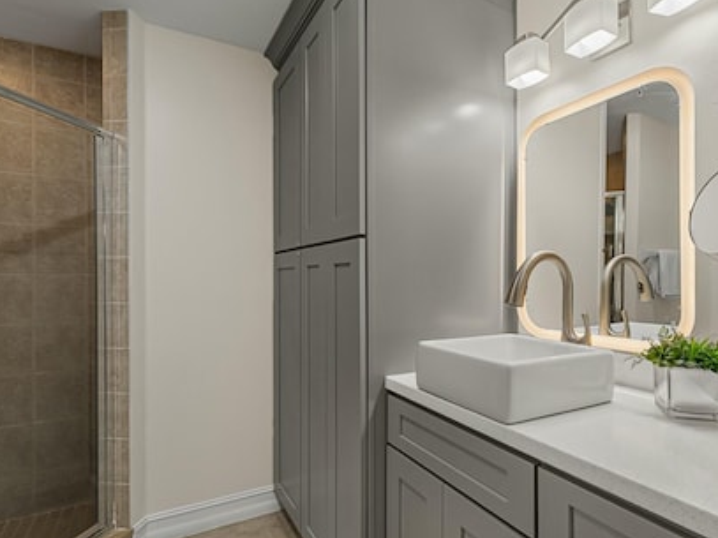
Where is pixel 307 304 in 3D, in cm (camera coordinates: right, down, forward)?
(-20, 15, 196)

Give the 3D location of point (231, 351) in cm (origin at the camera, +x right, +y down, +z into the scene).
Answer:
(-64, 43, 242)

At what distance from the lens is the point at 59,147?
6.98 ft

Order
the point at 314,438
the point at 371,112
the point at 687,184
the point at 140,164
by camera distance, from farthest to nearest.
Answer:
the point at 140,164
the point at 314,438
the point at 371,112
the point at 687,184

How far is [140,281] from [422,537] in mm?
1704

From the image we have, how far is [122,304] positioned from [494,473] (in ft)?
6.01

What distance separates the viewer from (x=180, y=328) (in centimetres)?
232

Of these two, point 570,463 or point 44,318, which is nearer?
point 570,463

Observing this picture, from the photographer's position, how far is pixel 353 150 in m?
1.52

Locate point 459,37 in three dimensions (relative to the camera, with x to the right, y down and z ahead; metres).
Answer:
(0.37, -0.83, 1.61)

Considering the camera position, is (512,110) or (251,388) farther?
(251,388)

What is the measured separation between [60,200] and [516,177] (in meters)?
1.96

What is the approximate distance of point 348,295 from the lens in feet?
5.10

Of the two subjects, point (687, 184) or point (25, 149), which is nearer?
point (687, 184)

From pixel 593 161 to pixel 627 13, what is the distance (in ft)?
1.43

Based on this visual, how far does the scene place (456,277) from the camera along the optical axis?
157 centimetres

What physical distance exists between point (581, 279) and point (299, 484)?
151 centimetres

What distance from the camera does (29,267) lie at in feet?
6.72

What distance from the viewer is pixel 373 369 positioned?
145cm

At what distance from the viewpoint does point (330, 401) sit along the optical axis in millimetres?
1699

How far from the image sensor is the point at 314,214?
1.87 metres

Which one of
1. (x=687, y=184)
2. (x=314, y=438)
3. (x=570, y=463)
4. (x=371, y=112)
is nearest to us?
(x=570, y=463)

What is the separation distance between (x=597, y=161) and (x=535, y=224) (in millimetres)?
307
